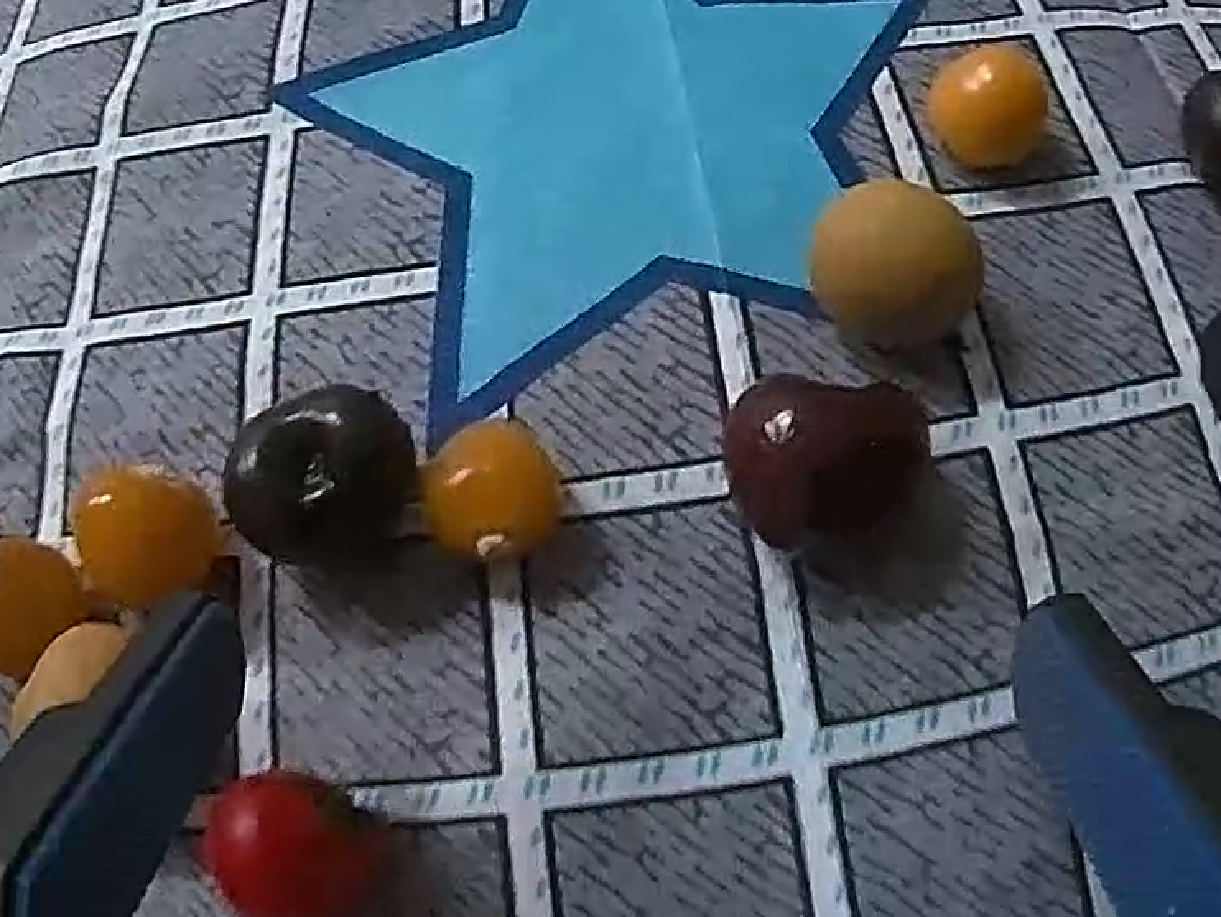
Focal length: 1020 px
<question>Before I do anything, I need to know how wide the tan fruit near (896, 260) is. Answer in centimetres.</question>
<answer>2.7cm</answer>
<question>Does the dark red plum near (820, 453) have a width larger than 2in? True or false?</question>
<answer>False</answer>
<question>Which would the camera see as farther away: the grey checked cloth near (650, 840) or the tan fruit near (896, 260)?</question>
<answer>The tan fruit</answer>
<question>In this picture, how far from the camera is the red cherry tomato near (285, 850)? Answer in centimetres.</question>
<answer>10.8cm</answer>
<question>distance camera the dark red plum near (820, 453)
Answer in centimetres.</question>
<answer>13.1cm</answer>
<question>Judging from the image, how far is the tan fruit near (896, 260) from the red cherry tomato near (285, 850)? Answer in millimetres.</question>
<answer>117mm</answer>
